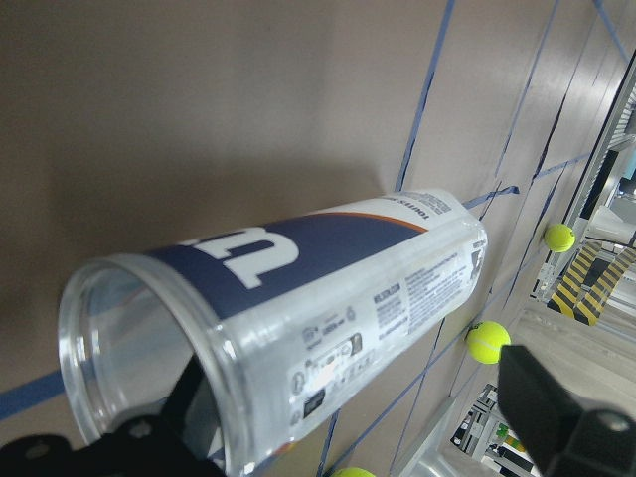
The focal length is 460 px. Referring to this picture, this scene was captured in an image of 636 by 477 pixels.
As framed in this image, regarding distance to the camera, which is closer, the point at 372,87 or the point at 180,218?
the point at 180,218

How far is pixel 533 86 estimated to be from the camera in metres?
0.467

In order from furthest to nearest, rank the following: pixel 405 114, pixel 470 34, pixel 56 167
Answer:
pixel 470 34 > pixel 405 114 > pixel 56 167

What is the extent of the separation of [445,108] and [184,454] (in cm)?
28.1

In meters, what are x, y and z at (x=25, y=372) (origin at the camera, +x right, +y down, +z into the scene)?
(-0.086, 0.039, 0.133)

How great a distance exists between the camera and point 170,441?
9.2cm

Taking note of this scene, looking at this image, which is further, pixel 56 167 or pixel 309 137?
pixel 309 137

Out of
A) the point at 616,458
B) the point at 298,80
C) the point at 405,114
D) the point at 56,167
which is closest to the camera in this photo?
the point at 616,458

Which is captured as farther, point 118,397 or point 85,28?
point 118,397

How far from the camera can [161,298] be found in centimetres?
11.4

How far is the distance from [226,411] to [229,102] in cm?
10.2

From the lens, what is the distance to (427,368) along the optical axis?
21.08 inches

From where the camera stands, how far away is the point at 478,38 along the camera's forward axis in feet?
1.035

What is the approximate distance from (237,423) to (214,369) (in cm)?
1.5

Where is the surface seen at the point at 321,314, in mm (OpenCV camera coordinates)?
(0, 23, 137)

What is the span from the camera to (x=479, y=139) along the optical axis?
0.394 m

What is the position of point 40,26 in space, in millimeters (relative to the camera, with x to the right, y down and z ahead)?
(-65, -49, 105)

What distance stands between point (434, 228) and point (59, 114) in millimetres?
154

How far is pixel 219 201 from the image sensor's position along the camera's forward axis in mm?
172

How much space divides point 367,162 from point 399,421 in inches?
14.72

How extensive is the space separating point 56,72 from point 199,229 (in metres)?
0.071

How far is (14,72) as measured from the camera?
10.4 cm

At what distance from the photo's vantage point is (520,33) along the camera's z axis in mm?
380
